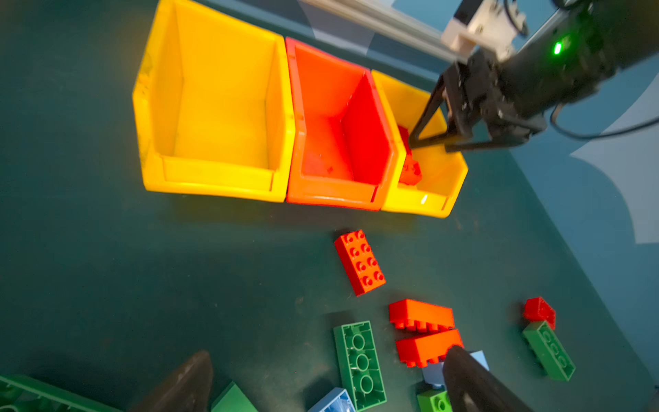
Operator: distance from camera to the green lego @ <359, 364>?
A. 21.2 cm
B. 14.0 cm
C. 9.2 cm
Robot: A
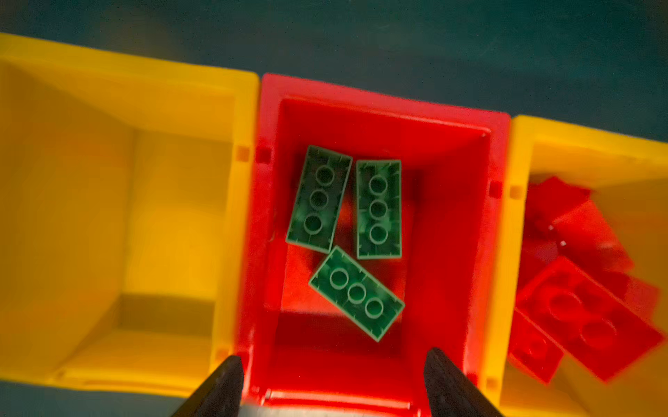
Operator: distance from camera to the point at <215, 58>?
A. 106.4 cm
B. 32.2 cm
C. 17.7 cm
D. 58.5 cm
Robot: C
